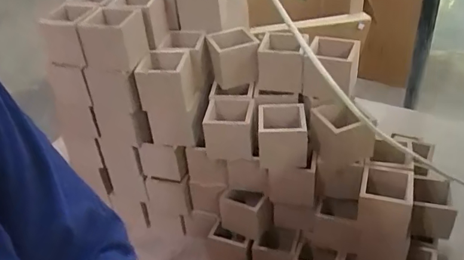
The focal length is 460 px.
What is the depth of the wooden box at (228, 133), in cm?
62.7
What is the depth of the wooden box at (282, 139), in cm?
60.6
